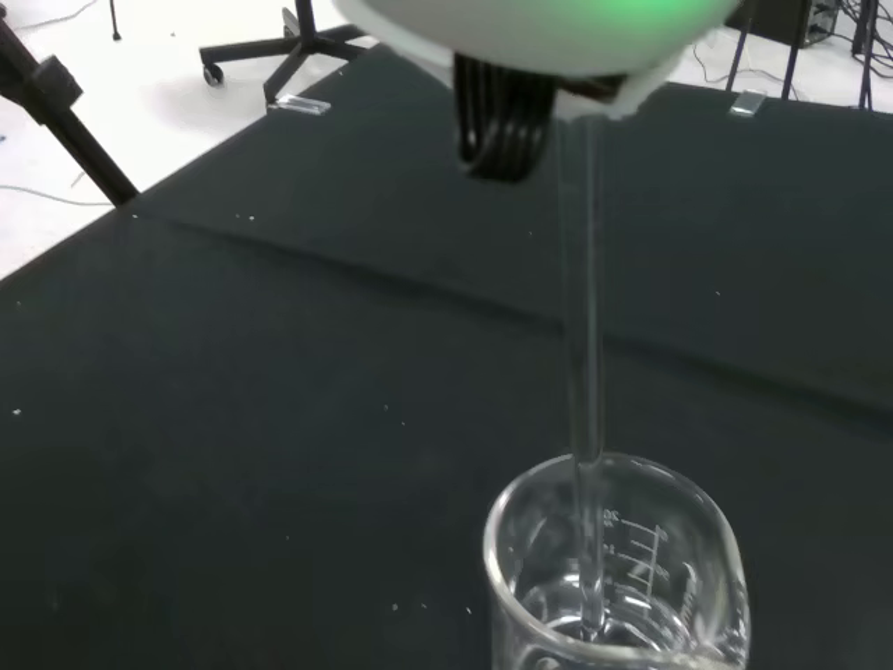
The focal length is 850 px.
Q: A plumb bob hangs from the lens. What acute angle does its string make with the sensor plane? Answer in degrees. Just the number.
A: 39
